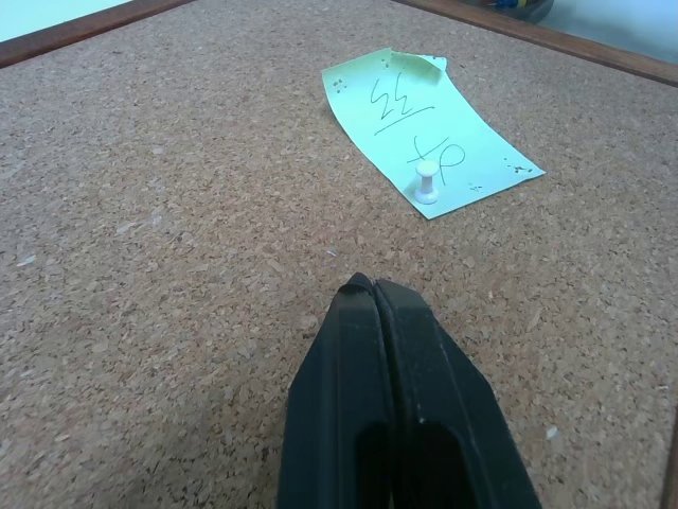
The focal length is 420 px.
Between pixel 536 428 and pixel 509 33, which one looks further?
pixel 509 33

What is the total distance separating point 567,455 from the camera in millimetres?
86

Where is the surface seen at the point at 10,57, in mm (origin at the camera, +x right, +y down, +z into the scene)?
(-140, -85, 175)

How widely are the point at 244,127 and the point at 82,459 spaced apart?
114 mm

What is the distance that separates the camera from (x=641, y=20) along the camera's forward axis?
243mm

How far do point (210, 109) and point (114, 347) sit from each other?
100 mm

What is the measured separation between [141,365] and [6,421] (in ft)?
0.088

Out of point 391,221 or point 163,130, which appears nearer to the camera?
point 391,221

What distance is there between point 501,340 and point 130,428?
0.085 m

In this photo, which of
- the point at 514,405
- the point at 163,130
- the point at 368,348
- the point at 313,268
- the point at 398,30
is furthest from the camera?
the point at 398,30

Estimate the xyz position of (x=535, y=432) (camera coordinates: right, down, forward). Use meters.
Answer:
(0.042, 0.037, 0.089)

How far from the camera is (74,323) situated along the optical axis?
0.326 ft

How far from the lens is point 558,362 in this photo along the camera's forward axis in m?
0.099

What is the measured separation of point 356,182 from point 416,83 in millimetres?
58

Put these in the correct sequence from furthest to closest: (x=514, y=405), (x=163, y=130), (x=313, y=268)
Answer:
1. (x=163, y=130)
2. (x=313, y=268)
3. (x=514, y=405)

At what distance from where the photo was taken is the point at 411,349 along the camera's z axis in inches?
2.73

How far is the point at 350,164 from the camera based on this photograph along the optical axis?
0.142 m

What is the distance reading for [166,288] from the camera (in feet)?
0.351

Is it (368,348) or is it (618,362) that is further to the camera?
(618,362)

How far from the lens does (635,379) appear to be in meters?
0.097

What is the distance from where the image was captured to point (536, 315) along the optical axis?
0.107 m

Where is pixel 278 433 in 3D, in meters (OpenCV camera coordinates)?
(-0.013, 0.036, 0.086)
